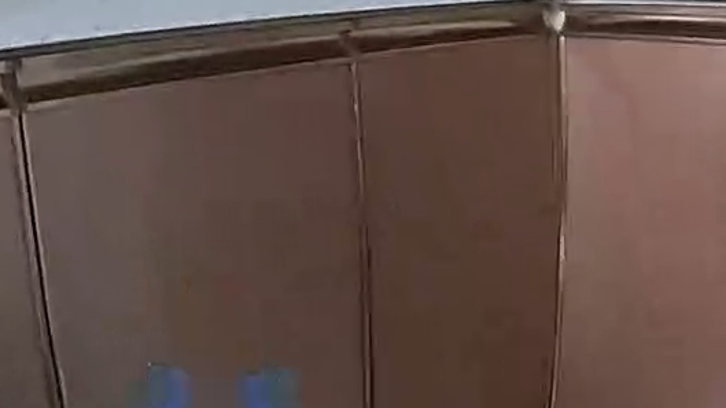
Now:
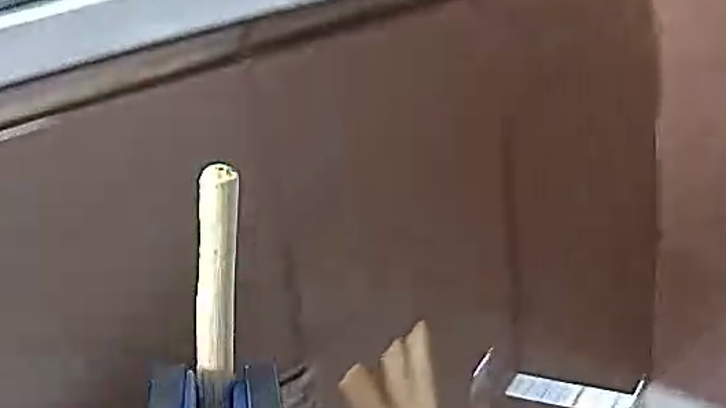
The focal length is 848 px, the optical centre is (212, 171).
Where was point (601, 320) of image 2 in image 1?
out of view
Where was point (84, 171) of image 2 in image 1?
out of view
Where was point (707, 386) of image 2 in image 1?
out of view
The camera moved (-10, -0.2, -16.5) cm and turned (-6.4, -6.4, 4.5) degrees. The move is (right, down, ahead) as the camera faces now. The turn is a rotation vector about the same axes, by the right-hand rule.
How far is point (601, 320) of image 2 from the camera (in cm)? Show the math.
Match in image 1: out of view, so can't triangulate
Depth by eye ≈ 104.5 cm
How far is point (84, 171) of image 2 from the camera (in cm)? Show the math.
Match in image 1: out of view, so can't triangulate
Depth by eye ≈ 65.3 cm
